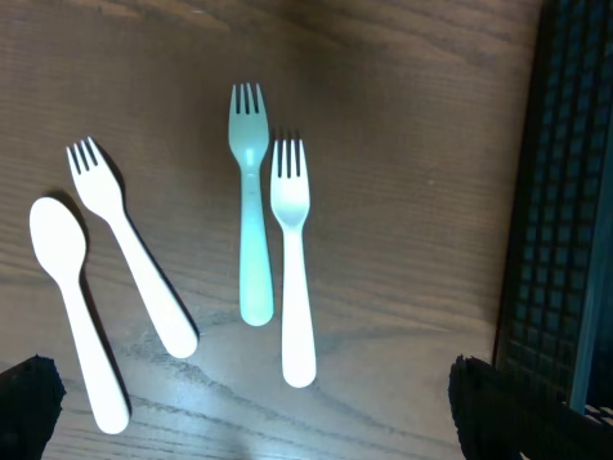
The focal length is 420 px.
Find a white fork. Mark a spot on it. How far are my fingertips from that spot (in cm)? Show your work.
Where the fingertips would meet: pixel (246, 381), depth ≈ 9.5 cm
White fork: pixel (97, 184), depth ≈ 27.2 cm
Forward = object depth - fingertip depth = 27.2 - 9.5 = 17.7 cm
Right of the fingertips ≈ -9.9 cm
Down from the fingertips ≈ -6.5 cm
Total distance = √(forward² + right² + down²) = √(17.7² + (-9.9)² + (-6.5)²) = 21.3 cm
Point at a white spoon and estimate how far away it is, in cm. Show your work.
Pixel: (57, 232)
Edges: (46, 198), (113, 433)
Apparent size = √((113 - 46)² + (433 - 198)²) = 244 px
True size ≈ 16.1 cm
Depth = focal length · true size / apparent size = 420 · 16.1 / 244 = 27.7 cm
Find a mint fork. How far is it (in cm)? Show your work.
Pixel: (249, 137)
Edges: (247, 84), (253, 325)
Apparent size = √((253 - 247)² + (325 - 84)²) = 241 px
True size ≈ 16.0 cm
Depth = focal length · true size / apparent size = 420 · 16.0 / 241 = 27.9 cm
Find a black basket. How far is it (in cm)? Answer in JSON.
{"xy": [577, 334], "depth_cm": 20.7}
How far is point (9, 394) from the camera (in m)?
0.078
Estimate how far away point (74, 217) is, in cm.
27.8
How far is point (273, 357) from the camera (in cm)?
28.1
